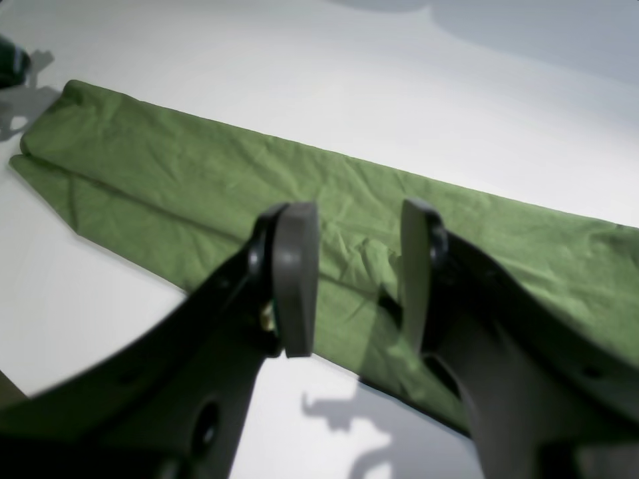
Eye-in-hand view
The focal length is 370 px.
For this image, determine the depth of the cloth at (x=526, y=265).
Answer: 298 millimetres.
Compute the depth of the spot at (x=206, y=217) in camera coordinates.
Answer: 351 millimetres.
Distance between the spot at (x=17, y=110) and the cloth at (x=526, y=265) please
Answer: 551 millimetres.
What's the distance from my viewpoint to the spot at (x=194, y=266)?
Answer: 333 millimetres.
